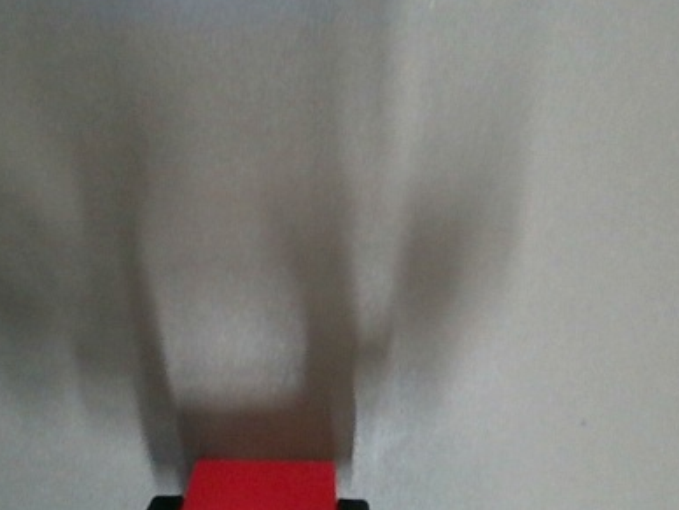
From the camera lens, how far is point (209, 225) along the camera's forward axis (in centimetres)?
14.8

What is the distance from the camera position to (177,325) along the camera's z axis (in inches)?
6.05

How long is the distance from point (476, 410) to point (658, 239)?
57 mm

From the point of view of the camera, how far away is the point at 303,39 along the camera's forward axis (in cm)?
13.8

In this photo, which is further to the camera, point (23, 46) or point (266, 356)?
point (266, 356)

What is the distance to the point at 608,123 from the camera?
5.82 inches

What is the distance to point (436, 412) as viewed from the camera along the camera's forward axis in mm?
165

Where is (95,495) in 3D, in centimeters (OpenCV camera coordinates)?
(-6.2, 6.1, 16.4)

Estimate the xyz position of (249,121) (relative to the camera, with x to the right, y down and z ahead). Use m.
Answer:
(-0.019, -0.027, 0.142)

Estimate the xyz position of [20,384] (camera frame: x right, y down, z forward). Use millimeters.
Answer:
(-76, 31, 155)

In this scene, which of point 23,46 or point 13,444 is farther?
point 13,444

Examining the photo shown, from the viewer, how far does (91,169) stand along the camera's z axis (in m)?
0.142

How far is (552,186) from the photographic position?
15.1 cm

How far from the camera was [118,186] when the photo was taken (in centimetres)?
14.4

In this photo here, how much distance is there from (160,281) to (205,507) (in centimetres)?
5.1

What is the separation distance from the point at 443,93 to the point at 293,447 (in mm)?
90

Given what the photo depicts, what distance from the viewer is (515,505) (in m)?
0.175

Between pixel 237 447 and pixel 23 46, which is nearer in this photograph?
pixel 23 46

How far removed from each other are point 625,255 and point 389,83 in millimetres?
66

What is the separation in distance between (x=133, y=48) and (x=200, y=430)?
8.8cm

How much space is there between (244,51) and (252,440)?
0.090 meters
